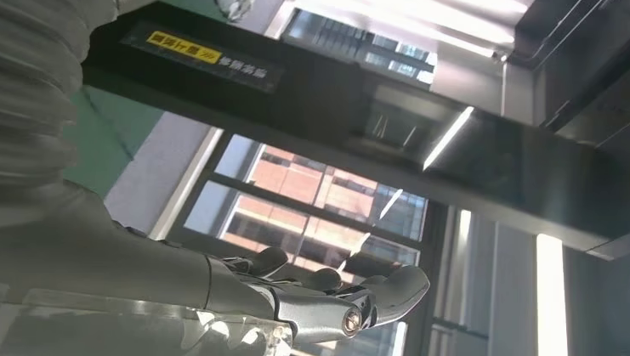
real distance point (x=230, y=65) to point (x=101, y=69):
14.3cm
point-to-point distance point (x=344, y=139)–point (x=359, y=122):
3.1cm
camera range to point (x=101, y=69):
42.1cm
measured depth of point (x=344, y=139):
41.7cm
